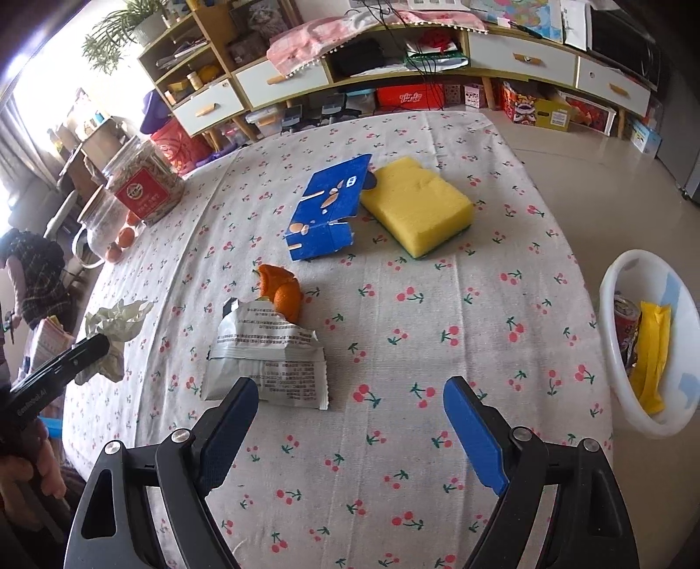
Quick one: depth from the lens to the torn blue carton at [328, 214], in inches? 7.9 in
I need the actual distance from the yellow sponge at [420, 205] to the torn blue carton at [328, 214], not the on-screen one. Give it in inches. 2.8 in
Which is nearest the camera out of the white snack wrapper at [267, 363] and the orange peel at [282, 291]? the white snack wrapper
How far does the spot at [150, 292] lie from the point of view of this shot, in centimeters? 27.5 cm
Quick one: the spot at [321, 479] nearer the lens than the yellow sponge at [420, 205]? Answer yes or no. yes
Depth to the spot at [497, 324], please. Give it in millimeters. 162 mm
